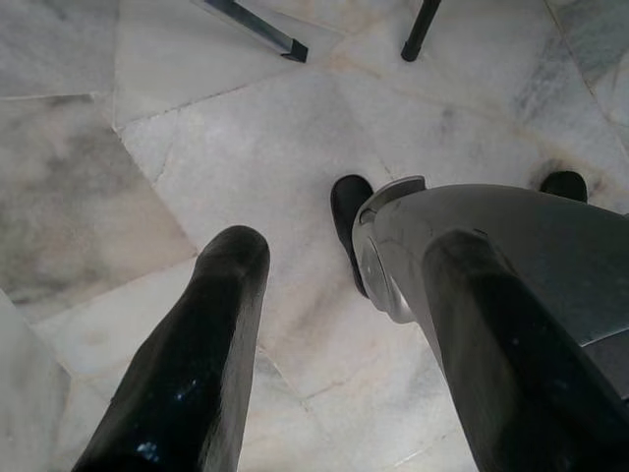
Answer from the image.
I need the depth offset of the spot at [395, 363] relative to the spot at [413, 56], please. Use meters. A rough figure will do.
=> From the camera, the spot at [395, 363] is more distant than the spot at [413, 56] by 0.08 meters.
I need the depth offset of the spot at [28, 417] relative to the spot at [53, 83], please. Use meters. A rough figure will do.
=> From the camera, the spot at [28, 417] is more distant than the spot at [53, 83] by 0.08 meters.
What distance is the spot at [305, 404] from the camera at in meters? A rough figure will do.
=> The spot at [305, 404] lies at roughly 0.64 meters from the camera.
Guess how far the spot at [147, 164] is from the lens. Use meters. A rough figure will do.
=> The camera is separated from the spot at [147, 164] by 0.58 meters.
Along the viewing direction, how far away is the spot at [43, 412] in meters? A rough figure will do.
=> In this image, the depth of the spot at [43, 412] is roughly 0.64 meters.
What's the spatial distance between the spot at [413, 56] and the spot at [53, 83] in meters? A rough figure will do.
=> The spot at [413, 56] and the spot at [53, 83] sit about 0.51 meters from each other.
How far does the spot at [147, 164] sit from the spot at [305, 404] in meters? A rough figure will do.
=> The real-world distance between the spot at [305, 404] and the spot at [147, 164] is approximately 0.45 meters.
